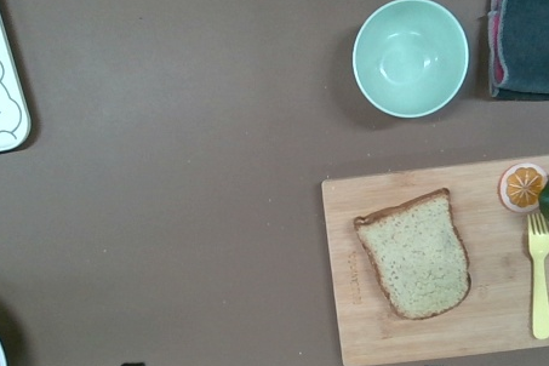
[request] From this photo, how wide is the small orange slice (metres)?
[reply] 0.046
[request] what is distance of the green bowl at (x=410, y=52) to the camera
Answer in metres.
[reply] 0.521
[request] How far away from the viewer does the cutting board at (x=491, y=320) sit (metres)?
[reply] 0.575
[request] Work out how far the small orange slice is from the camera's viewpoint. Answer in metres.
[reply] 0.538
